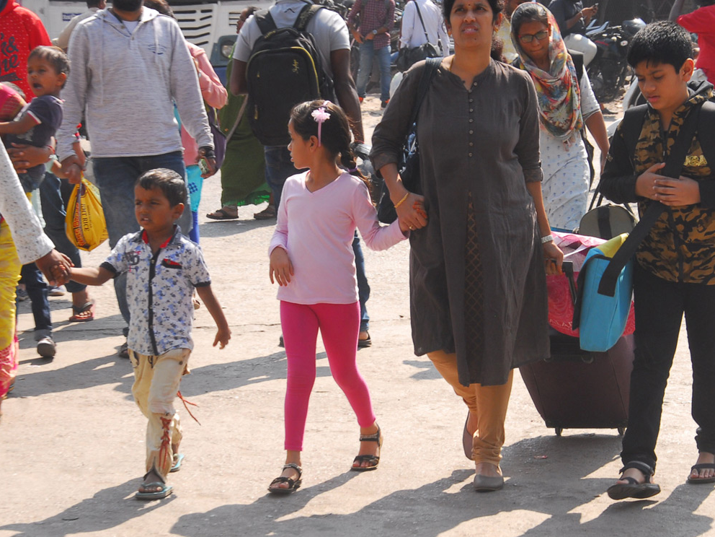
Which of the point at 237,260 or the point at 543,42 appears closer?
the point at 543,42

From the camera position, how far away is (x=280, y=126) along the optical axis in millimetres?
11787

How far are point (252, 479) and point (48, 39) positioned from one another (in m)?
5.60

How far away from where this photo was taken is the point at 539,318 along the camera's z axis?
8087mm

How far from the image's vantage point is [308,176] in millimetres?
8655

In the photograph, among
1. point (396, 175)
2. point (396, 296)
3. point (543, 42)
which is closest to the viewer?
point (396, 175)

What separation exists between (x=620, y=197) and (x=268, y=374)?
391cm

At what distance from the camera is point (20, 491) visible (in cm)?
850

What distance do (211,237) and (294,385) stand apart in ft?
34.0

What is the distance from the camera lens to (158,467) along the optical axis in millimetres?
8283

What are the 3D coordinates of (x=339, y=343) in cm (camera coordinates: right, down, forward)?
(-7, 30, 854)

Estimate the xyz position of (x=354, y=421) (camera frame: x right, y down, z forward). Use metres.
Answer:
(-0.02, 0.71, 9.96)

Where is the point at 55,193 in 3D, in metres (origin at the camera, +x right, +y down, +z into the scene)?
(-2.08, -0.52, 14.75)

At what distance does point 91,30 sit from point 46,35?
207 cm

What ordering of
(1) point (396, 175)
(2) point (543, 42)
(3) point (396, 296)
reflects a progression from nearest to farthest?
1. (1) point (396, 175)
2. (2) point (543, 42)
3. (3) point (396, 296)

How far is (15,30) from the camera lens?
1284cm

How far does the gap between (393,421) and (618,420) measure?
4.44 feet

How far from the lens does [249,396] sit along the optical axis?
1084 centimetres

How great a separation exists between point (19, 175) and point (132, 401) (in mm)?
1352

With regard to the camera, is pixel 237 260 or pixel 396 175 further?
pixel 237 260

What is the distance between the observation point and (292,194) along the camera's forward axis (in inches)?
339

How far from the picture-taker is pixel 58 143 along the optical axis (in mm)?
11543

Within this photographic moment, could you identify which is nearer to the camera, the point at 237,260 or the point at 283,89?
the point at 283,89
